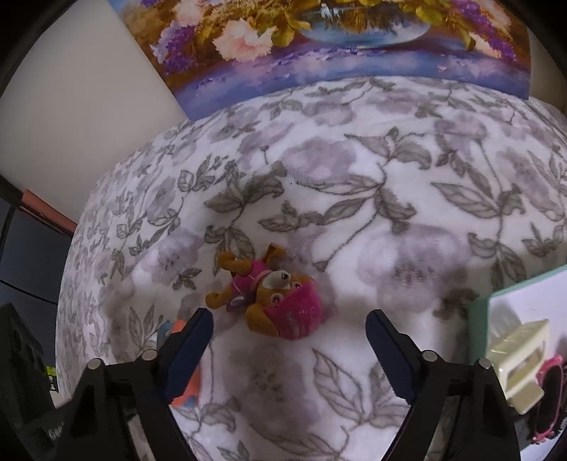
Ranking point (345,309) and point (342,174) by distance from the camera, which comes out farther? Answer in JSON.
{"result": "point (342,174)"}

Estimate the real-world distance between point (270,435) and point (273,250). I need it in mm. A rough figure will do. Answer in JSON.
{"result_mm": 134}

Next, the distance between point (342,174) and point (364,175). I need it in mm. A rough figure will do. Answer in JSON.
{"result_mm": 18}

camera to point (364,175) distance pls
I need it in mm. A rough figure will do. Answer in JSON.
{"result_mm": 156}

